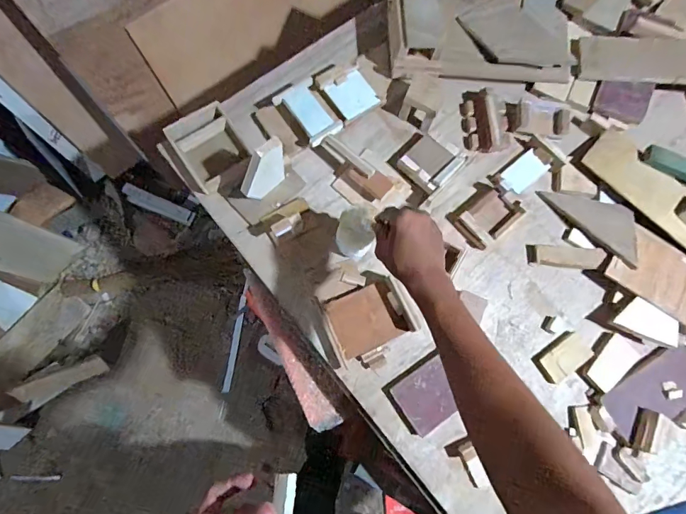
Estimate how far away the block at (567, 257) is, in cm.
73.5
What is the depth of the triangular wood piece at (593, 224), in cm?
74.8
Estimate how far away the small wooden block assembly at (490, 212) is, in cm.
72.9
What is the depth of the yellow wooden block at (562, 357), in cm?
68.9
